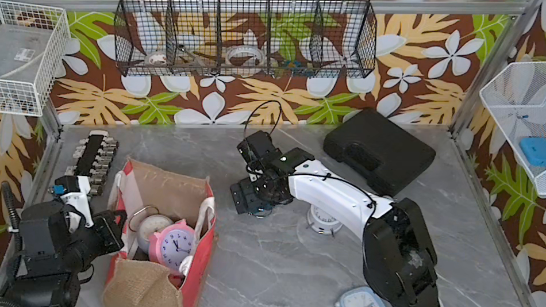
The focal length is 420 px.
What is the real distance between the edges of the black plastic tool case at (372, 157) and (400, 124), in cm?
13.7
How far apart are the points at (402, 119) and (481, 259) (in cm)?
45.7
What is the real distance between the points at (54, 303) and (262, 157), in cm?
43.4
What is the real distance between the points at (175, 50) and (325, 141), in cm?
46.2
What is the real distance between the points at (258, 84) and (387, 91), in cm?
36.1
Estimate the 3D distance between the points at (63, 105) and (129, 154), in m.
0.25
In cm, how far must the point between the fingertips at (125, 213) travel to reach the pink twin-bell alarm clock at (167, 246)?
11.7
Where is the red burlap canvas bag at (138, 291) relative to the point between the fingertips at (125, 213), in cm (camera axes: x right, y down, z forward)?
3.3, 13.8, -3.4
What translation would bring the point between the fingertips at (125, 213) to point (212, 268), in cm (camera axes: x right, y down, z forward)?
15.7, 14.2, 16.5
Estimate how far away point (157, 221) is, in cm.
92.3
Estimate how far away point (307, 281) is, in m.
0.94
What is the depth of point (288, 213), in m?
1.03
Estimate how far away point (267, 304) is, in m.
0.90
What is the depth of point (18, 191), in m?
1.07
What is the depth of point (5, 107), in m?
0.81
